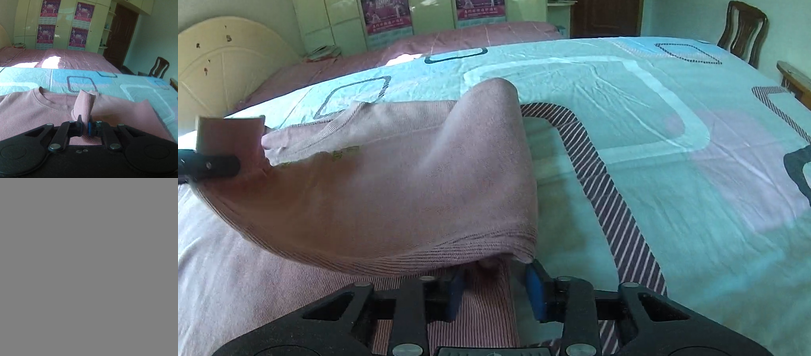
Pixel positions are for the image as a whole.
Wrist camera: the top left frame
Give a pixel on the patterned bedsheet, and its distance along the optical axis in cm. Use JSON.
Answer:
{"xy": [135, 87], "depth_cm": 43.8}

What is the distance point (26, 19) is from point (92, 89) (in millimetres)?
2370

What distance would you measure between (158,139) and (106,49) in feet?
10.294

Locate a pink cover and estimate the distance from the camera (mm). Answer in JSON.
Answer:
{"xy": [60, 57], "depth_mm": 1241}

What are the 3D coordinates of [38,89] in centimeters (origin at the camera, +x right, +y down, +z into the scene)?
(-14.5, 0.0, 26.5)

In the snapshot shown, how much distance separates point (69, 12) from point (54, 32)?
22.30 inches

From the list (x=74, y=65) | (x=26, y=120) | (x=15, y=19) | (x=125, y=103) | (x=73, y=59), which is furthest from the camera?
(x=15, y=19)

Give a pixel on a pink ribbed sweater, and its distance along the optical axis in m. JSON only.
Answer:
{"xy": [19, 113], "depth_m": 0.188}

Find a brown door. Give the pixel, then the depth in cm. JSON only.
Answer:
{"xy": [120, 34], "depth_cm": 276.0}

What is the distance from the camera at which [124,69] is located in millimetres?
3200

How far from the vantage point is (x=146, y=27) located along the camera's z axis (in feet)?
7.495

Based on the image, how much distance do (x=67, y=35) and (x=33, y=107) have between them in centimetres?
224.6

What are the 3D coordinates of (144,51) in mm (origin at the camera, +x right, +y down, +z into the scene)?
(1630, -1110, 2523)

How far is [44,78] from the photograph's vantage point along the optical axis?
0.342 m

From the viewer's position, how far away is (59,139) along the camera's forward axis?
6.6 centimetres

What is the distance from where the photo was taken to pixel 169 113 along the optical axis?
1.078 feet

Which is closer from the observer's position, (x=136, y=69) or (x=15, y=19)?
(x=15, y=19)

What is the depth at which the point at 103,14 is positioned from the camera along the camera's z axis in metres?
1.919

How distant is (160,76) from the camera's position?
1972mm

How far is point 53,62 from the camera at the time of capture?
105.2 centimetres

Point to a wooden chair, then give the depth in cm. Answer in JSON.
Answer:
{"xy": [158, 68], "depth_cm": 201.6}

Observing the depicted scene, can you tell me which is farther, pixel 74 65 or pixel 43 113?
pixel 74 65
